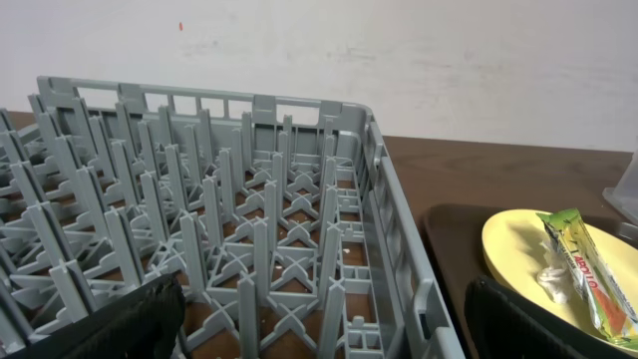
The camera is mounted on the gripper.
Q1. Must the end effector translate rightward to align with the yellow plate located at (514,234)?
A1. Yes

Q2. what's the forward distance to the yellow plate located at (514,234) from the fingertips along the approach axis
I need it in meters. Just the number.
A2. 0.240

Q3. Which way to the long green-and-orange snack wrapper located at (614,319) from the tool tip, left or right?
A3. right

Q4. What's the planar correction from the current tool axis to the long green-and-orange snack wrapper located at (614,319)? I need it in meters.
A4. right by 0.247; down by 0.152

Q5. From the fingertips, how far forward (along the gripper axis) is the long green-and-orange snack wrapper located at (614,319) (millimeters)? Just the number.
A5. 121

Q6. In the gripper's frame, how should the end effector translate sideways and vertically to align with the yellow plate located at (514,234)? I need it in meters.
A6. right by 0.226; down by 0.151

